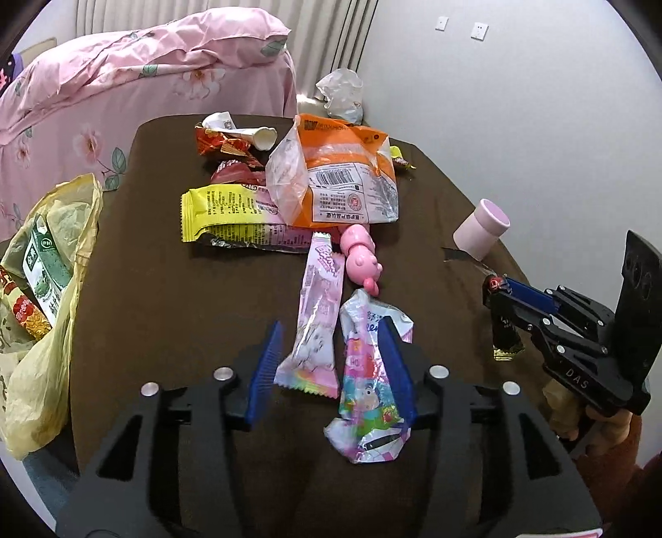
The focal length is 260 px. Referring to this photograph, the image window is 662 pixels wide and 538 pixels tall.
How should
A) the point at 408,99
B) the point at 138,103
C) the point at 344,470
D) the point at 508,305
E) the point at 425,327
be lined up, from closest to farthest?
the point at 344,470
the point at 508,305
the point at 425,327
the point at 138,103
the point at 408,99

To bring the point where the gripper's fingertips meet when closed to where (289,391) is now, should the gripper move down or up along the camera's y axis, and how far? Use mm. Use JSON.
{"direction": "down", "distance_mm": 42}

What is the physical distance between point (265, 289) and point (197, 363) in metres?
0.072

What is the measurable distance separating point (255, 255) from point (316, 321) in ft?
0.256

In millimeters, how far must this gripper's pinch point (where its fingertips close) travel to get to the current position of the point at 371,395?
51

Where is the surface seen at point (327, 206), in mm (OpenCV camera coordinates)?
(0, -46, 199)

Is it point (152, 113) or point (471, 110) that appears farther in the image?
point (471, 110)

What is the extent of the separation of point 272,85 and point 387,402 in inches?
21.19

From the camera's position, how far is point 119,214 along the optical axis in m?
0.174

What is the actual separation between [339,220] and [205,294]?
0.389 ft

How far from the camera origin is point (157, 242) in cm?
17.2

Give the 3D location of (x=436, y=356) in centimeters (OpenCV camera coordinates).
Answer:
(8.8, 7.6, 18.4)

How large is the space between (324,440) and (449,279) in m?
0.202

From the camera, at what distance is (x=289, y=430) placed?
0.123m

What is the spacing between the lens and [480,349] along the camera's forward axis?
20.1 centimetres

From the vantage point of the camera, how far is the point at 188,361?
0.423ft

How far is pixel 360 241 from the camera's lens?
0.664 ft

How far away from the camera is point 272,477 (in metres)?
0.101

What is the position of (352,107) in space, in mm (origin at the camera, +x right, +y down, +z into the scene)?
(174, -1126, 1578)

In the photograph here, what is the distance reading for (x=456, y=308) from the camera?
226 millimetres

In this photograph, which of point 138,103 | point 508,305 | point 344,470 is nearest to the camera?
point 344,470

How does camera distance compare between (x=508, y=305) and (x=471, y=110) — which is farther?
(x=471, y=110)

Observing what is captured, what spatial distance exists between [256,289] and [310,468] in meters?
0.125

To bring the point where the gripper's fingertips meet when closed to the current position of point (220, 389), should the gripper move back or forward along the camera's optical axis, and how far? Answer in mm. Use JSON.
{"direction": "back", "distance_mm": 63}

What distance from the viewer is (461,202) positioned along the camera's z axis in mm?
393

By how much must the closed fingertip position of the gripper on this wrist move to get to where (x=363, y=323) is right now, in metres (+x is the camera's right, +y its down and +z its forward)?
(0.024, 0.005, 0.033)

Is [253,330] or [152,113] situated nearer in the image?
[253,330]
